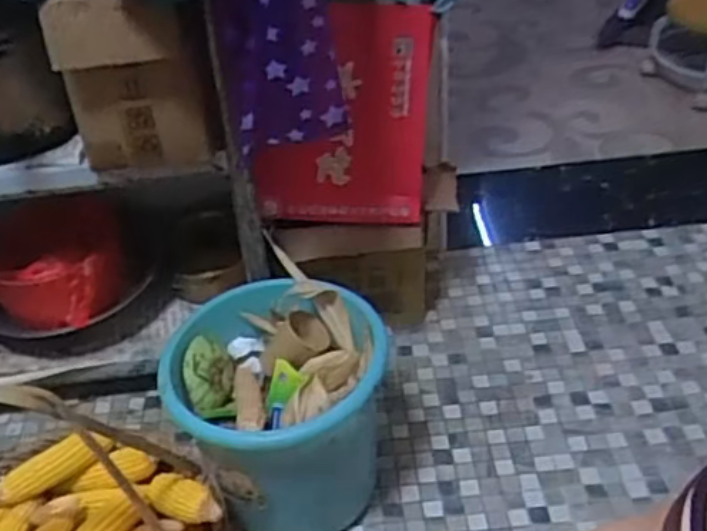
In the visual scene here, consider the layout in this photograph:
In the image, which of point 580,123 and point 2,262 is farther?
point 580,123

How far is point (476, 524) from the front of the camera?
1.160 m

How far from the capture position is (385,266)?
1446 mm

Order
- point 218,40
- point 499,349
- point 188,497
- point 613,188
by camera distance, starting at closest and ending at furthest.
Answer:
1. point 218,40
2. point 188,497
3. point 499,349
4. point 613,188

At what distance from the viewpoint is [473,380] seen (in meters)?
1.348

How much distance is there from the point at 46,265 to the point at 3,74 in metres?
0.326

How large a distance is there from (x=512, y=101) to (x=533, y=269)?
503 mm

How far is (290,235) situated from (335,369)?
283mm

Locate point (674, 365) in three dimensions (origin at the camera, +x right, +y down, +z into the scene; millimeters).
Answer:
(498, 155, 1318)

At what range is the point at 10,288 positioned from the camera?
1.232 meters

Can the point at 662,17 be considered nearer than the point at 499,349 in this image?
No

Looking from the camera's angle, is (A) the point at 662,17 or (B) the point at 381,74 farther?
(A) the point at 662,17

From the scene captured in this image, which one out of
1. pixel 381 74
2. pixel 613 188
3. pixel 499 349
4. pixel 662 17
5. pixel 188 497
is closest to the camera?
pixel 188 497

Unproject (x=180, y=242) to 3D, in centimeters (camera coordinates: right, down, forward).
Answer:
(-33.7, -4.4, 159.7)

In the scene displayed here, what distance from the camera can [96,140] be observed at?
104.4 centimetres

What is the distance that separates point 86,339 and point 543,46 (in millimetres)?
1247

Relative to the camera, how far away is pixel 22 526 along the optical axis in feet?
3.558

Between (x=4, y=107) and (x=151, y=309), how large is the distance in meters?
0.413

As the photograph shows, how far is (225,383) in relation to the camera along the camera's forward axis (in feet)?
3.671

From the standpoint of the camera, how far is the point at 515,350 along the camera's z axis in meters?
1.388

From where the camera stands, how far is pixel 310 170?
49.41 inches

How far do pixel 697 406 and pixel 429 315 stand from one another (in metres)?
0.439

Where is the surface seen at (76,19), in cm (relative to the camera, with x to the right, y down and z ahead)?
(-30.5, -27.1, 89.5)
